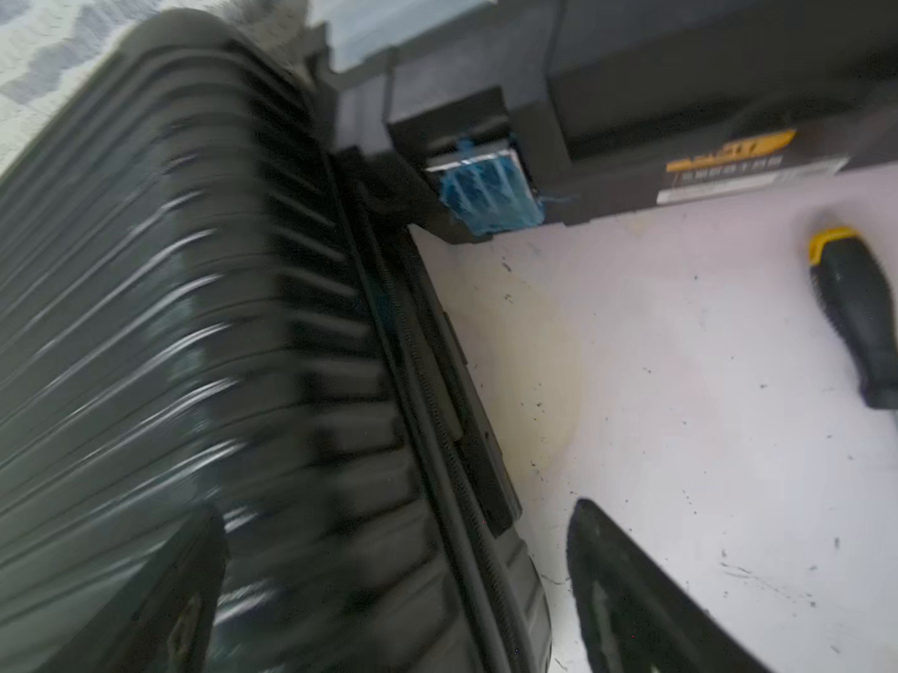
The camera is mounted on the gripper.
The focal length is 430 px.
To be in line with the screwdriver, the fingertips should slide 23cm right.
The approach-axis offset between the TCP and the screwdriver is 14cm.
